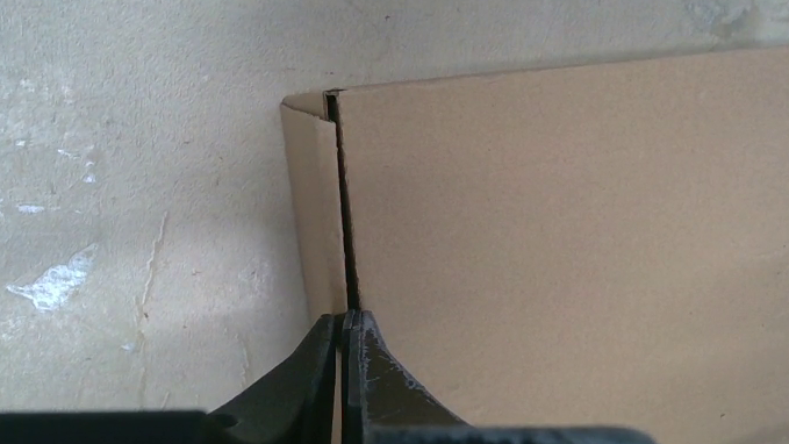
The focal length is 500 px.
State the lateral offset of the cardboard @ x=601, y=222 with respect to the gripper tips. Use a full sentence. For the fingers to line up with the cardboard @ x=601, y=222, the hand should shift 87 millimetres right.
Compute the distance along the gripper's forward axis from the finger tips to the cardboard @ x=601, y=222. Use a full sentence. Moving straight along its axis, the tool tip reaches the level of the cardboard @ x=601, y=222 after 38 millimetres.
